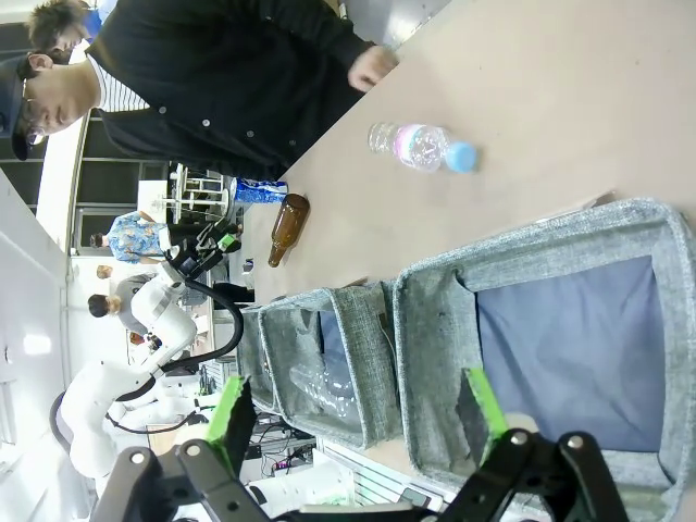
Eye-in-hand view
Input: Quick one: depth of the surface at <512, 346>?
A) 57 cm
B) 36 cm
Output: B)
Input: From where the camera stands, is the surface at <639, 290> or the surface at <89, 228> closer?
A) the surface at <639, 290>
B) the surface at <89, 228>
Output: A)
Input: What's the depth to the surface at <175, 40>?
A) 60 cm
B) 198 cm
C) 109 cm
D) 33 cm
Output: A)
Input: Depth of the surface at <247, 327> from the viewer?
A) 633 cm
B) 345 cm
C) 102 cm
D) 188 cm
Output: C)
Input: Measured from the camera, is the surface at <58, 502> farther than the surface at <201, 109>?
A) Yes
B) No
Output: A)
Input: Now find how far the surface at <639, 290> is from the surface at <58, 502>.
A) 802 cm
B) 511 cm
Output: B)
